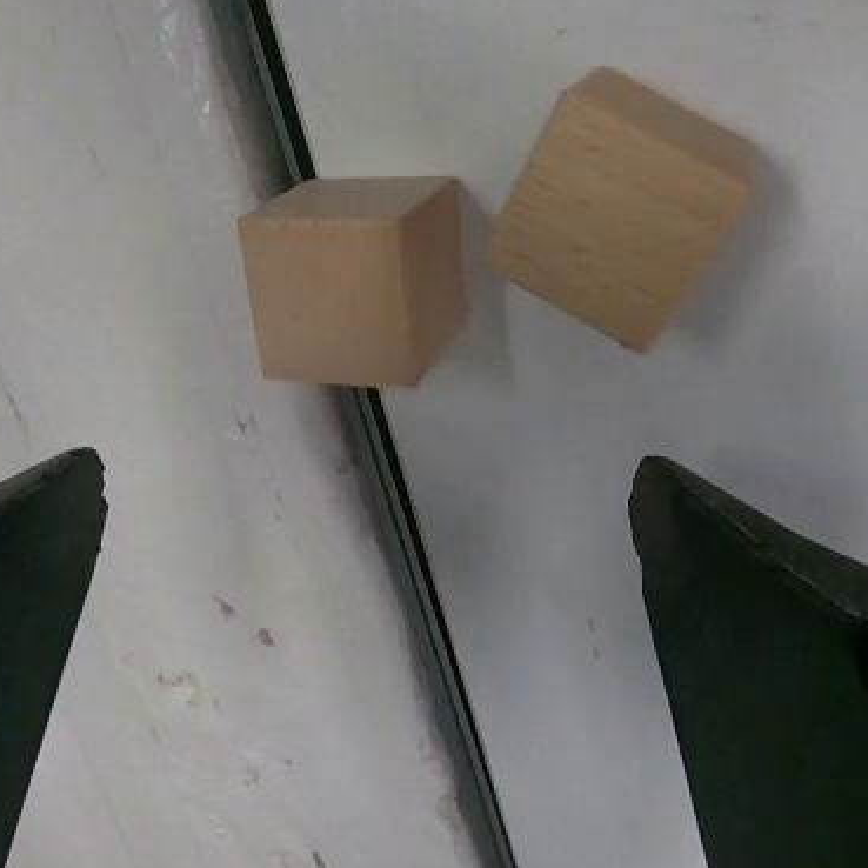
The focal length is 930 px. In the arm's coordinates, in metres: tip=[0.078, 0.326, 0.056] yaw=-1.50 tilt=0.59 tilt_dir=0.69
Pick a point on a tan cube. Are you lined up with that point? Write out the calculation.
Tan cube: pixel (349, 259)
Where the gripper would land: (450, 372)
Offset right in the picture ≈ -0.007 m
Offset up in the picture ≈ 0.032 m
Picture right, in the arm's axes = (cos(yaw), sin(yaw)) = (cos(-1.50), sin(-1.50)) = (0.071, -0.997)
Picture up, in the arm's axes = (-sin(yaw), cos(yaw)) = (0.997, 0.071)
Move = offset right · picture right + offset up · picture up = -0.007 · (0.071, -0.997) + 0.032 · (0.997, 0.071) = (0.031, 0.009) m
New position = tip + move = (0.078, 0.326) + (0.031, 0.009) = (0.109, 0.335) m
Length of the move = √(0.031² + 0.009²) = 0.032 m
Lined up (within 0.02 m)? 0.032 ≥ 0.02, so no
